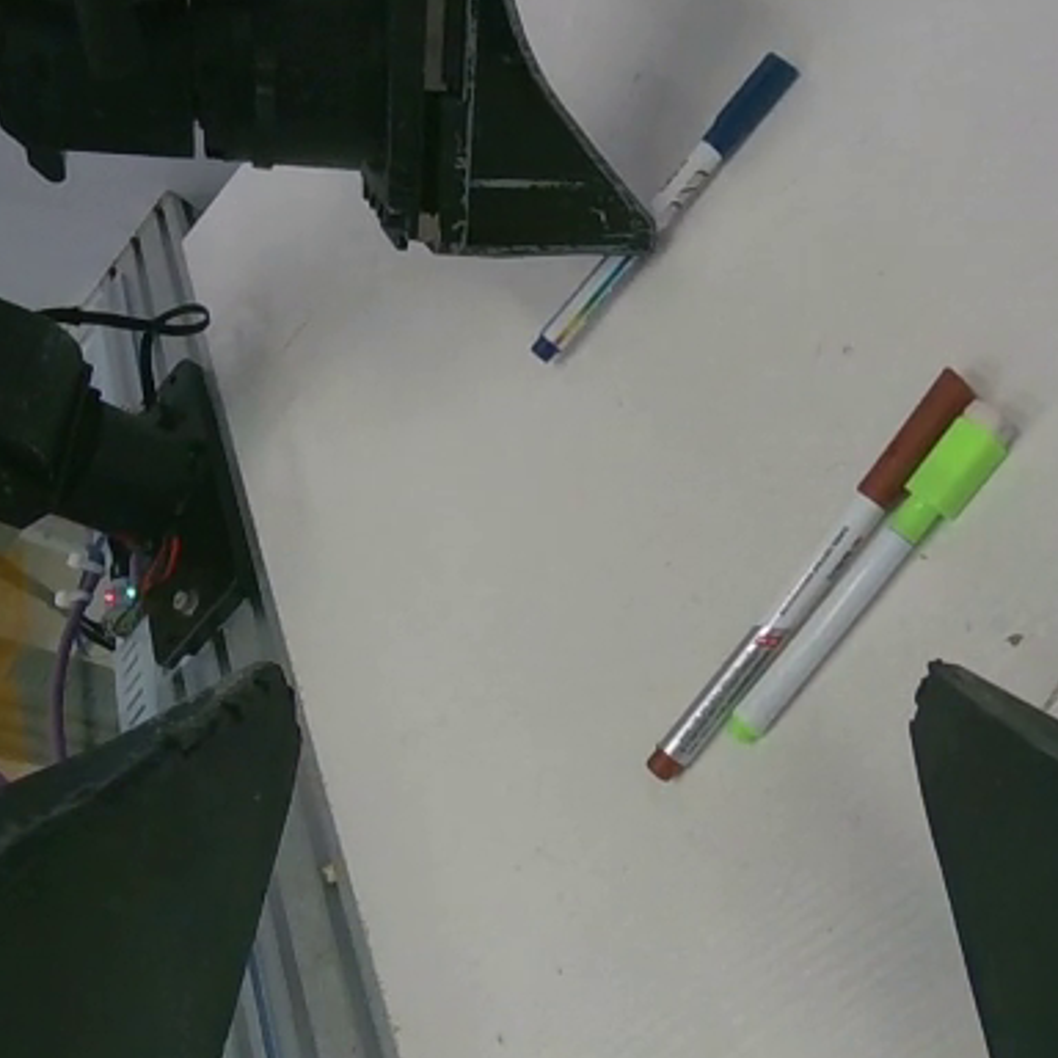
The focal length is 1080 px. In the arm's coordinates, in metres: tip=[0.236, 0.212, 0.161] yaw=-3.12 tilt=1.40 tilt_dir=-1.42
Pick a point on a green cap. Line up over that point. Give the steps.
Green cap: pixel (962, 461)
Spot straight below the gripper: (989, 857)
Gap right in the image ~ 0.013 m (measured in the arm's xy plane; from this camera angle, the point appears left of the landing spot)
Gap up in the image ~ 0.098 m
Image right, in the arm's axes = (cos(yaw), sin(yaw)) = (cos(-3.12), sin(-3.12)) = (-1.000, -0.022)
Image up, in the arm's axes = (-sin(yaw), cos(yaw)) = (0.022, -1.000)
Move = gap right * image right + gap up * image up = 0.013 * (-1.000, -0.022) + 0.098 * (0.022, -1.000) = (-0.011, -0.098) m
New position = tip + move = (0.236, 0.212) + (-0.011, -0.098) = (0.225, 0.114) m
Length of the move = sqrt((-0.011)**2 + (-0.098)**2) = 0.099 m
Lined up already (within 0.02 m)? 0.099 >= 0.02, so no
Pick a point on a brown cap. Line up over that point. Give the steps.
Brown cap: pixel (938, 411)
Spot straight below the gripper: (989, 857)
Gap right in the image ~ 0.008 m (measured in the arm's xy plane; from this camera angle, the point appears left of the landing spot)
Gap up in the image ~ 0.115 m
Image right, in the arm's axes = (cos(yaw), sin(yaw)) = (cos(-3.12), sin(-3.12)) = (-1.000, -0.022)
Image up, in the arm's axes = (-sin(yaw), cos(yaw)) = (0.022, -1.000)
Move = gap right * image right + gap up * image up = 0.008 * (-1.000, -0.022) + 0.115 * (0.022, -1.000) = (-0.005, -0.115) m
New position = tip + move = (0.236, 0.212) + (-0.005, -0.115) = (0.231, 0.097) m
Length of the move = sqrt((-0.005)**2 + (-0.115)**2) = 0.115 m
Lined up already (within 0.02 m)? 0.115 >= 0.02, so no
